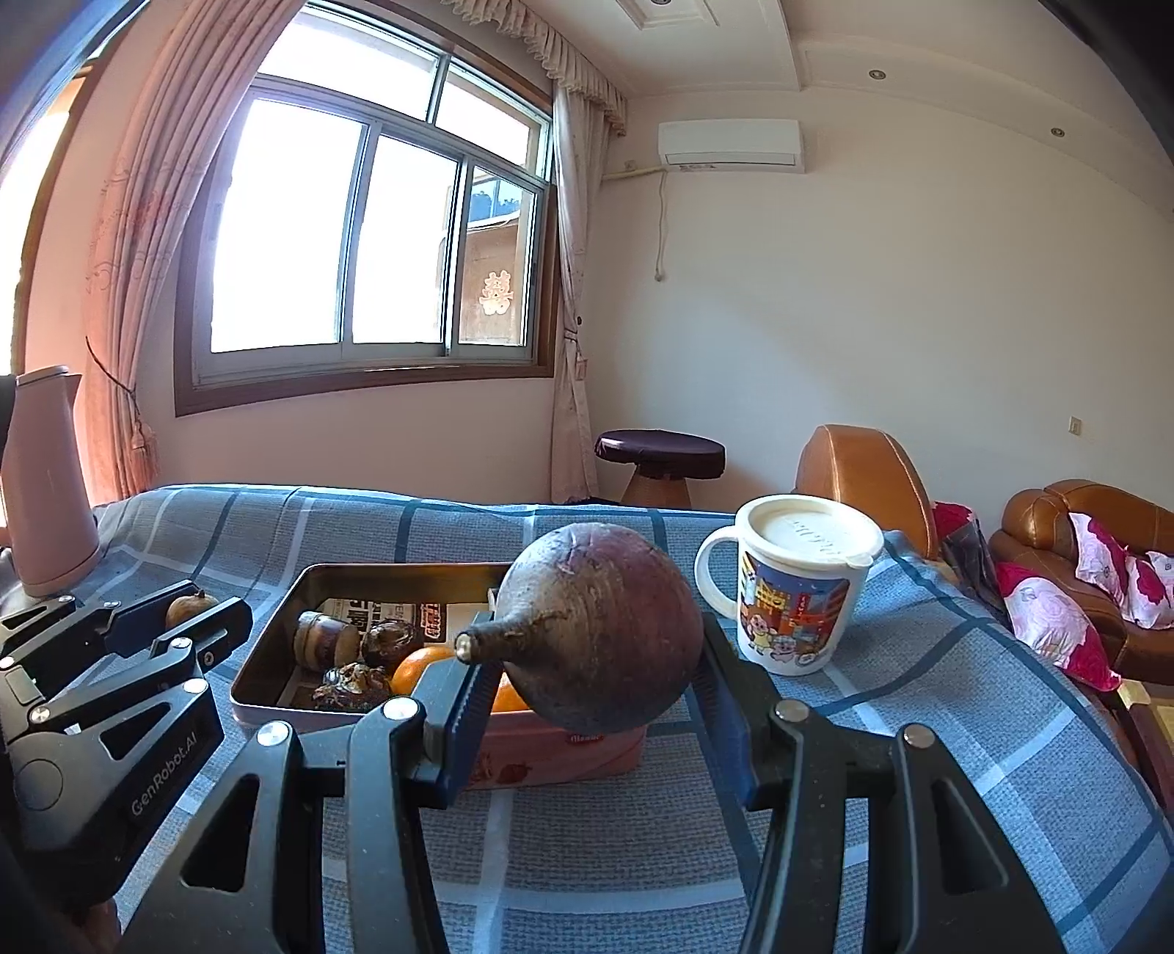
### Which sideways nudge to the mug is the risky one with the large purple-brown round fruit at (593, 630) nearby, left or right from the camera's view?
left

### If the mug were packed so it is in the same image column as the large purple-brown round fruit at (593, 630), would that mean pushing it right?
no

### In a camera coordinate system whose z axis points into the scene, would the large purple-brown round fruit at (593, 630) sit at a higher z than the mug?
no

